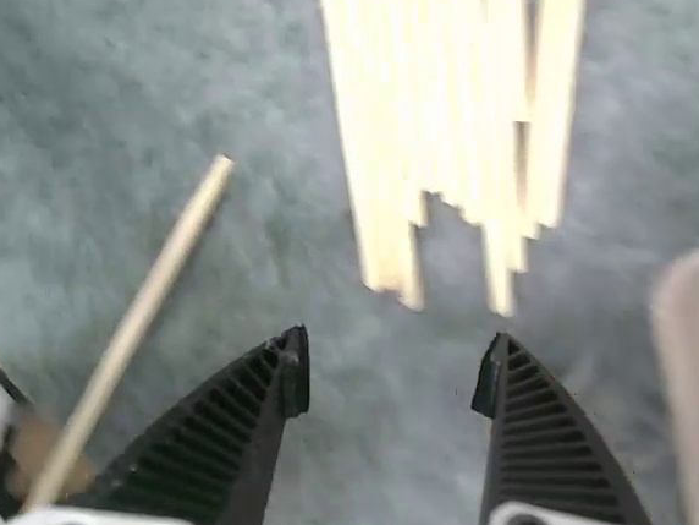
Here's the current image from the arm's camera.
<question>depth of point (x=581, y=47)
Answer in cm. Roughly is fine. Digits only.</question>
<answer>18</answer>
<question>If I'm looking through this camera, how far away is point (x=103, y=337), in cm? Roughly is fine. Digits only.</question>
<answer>19</answer>
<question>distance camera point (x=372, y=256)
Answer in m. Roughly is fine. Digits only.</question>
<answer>0.19</answer>
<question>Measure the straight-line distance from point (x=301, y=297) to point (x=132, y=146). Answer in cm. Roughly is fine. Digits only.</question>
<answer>8</answer>
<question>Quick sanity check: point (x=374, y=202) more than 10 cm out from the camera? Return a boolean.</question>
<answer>True</answer>
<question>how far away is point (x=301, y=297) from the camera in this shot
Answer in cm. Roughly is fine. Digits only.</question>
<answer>19</answer>
